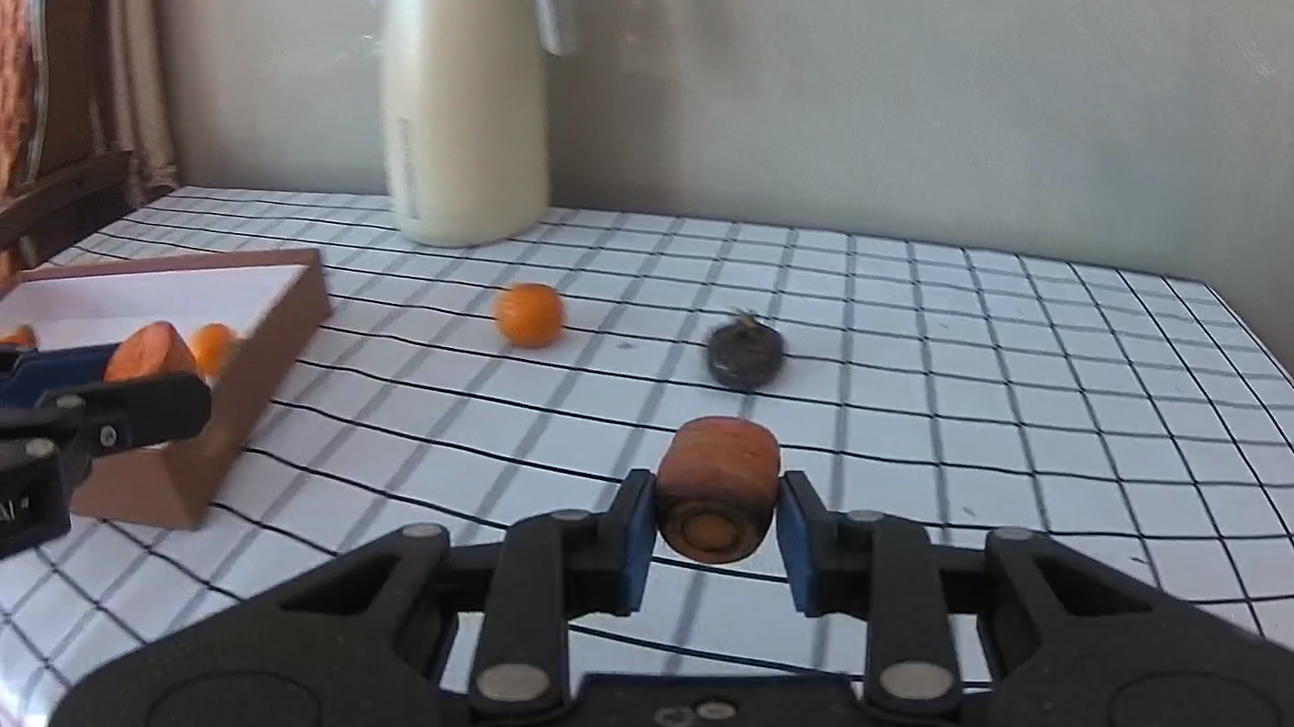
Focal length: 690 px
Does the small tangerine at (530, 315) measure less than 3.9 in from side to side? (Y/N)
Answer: Y.
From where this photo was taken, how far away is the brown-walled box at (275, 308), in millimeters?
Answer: Roughly 328 mm.
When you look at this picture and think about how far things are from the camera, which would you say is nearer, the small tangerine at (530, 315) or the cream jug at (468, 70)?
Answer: The small tangerine.
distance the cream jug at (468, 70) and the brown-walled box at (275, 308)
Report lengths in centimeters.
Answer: Roughly 22.4 cm.
